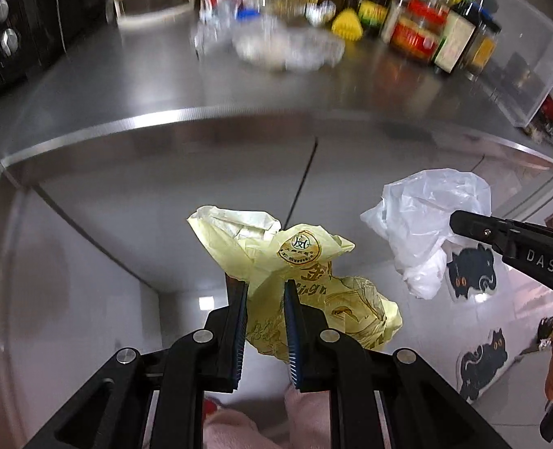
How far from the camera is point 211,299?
83.1 cm

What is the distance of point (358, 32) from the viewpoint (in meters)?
0.300

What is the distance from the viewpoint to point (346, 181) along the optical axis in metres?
0.368

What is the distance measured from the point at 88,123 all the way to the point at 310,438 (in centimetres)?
62.7

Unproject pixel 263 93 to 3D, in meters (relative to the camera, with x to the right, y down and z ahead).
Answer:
(-0.010, -0.115, 0.200)

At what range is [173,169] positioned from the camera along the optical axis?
0.888ft

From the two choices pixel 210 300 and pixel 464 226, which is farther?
pixel 210 300

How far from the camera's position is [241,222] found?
140mm

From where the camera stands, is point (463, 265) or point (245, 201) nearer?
point (245, 201)

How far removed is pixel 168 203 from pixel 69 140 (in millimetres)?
181

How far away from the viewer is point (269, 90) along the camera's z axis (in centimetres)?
20.4

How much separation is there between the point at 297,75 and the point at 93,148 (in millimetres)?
207

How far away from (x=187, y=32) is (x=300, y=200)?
1.027ft

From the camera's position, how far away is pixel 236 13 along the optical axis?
23.6 centimetres

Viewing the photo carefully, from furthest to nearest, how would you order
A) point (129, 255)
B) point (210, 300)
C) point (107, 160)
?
point (210, 300)
point (129, 255)
point (107, 160)

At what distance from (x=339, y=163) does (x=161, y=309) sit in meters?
0.773

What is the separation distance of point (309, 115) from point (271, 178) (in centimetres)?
13.6

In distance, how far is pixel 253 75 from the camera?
0.214 meters

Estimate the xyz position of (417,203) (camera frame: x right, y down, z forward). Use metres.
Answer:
(0.110, -0.016, 0.173)

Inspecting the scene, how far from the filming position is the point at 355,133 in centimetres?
22.6

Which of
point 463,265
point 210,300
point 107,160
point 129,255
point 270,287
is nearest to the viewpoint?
point 270,287

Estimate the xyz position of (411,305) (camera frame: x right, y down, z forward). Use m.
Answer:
(0.603, 0.357, 0.968)

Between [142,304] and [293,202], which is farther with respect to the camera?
[142,304]
